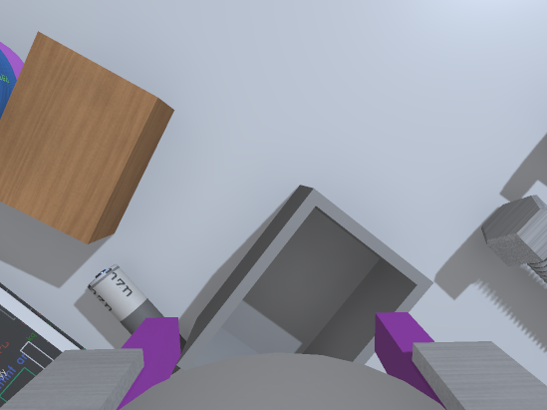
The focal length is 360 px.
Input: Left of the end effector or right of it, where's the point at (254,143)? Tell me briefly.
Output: Left, that's it.
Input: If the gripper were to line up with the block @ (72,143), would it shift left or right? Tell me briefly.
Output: Left, I think.
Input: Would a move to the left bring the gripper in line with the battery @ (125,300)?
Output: Yes
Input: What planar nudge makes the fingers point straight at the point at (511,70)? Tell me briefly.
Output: The offset is 126 millimetres right and 114 millimetres up.
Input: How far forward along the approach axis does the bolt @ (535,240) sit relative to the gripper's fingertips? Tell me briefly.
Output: The bolt @ (535,240): 40 millimetres.
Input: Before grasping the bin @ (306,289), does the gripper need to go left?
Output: No
